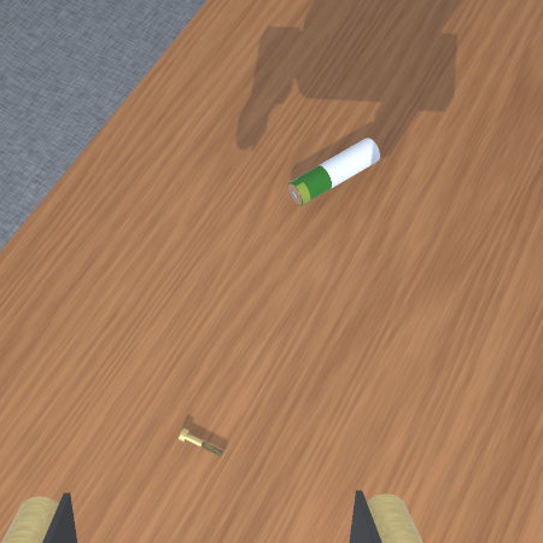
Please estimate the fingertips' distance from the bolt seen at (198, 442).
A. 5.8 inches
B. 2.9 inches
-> A
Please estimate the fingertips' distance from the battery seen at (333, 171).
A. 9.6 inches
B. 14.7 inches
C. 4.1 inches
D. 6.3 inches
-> A
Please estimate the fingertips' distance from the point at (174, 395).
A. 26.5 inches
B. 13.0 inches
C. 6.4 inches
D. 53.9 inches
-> C
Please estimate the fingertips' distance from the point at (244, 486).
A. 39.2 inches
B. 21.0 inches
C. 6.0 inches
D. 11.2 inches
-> C
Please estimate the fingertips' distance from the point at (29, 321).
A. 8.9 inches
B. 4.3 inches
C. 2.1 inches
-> A
